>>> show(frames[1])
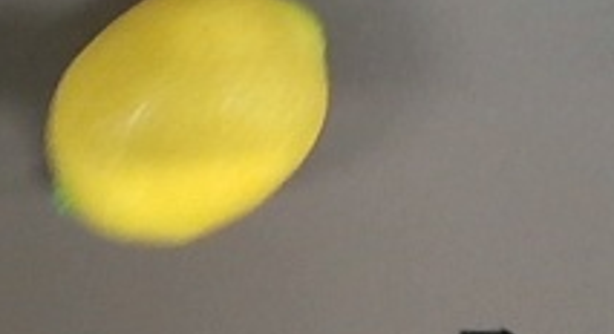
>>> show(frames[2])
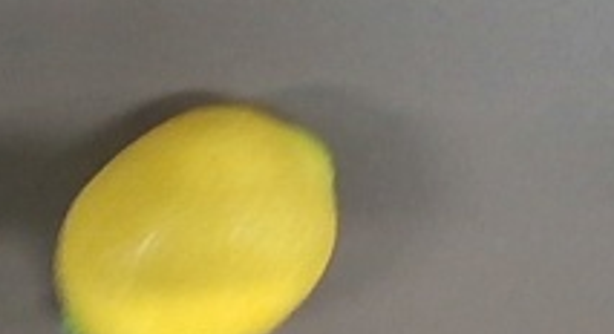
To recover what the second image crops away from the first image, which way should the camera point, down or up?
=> Down
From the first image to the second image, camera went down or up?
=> Up
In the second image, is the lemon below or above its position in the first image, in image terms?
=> Below
